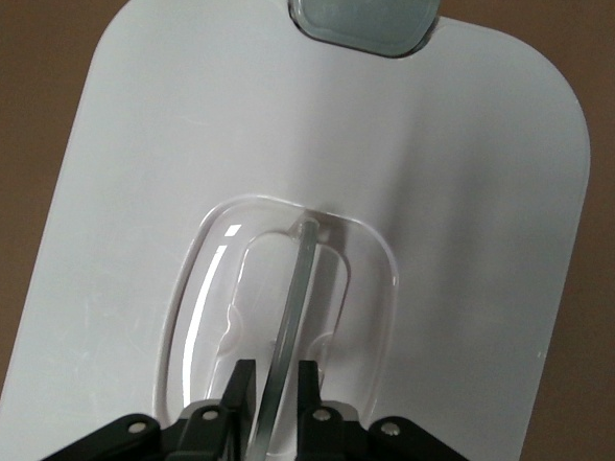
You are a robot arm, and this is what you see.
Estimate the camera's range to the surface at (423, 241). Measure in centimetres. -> 20.5
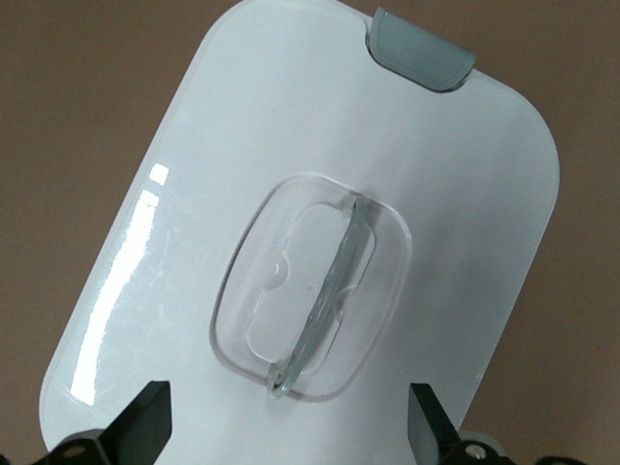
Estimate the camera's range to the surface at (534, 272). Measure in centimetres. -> 29.7
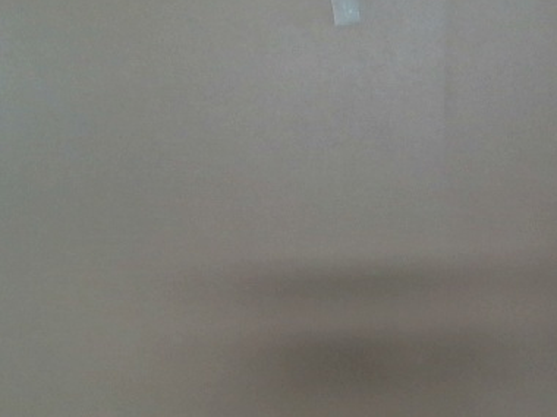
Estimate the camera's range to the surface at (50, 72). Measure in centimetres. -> 58.6
